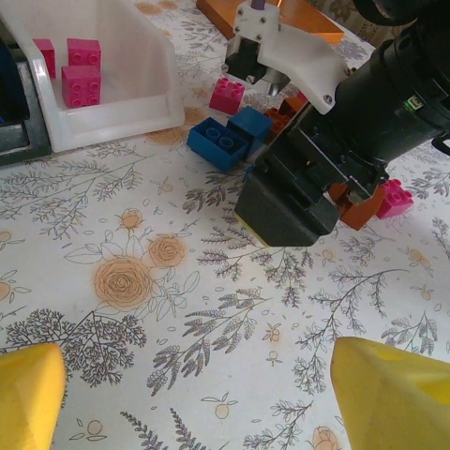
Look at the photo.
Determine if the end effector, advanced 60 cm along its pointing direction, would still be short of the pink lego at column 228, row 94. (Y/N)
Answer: N
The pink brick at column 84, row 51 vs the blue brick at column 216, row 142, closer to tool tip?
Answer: The blue brick is closer.
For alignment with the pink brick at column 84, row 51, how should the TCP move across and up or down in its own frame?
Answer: You'd move 10.7 cm to the left and 7.1 cm up.
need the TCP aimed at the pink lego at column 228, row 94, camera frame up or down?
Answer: I'd say up.
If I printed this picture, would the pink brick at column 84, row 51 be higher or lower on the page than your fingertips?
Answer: In the picture, the pink brick at column 84, row 51 appears higher than the fingertips.
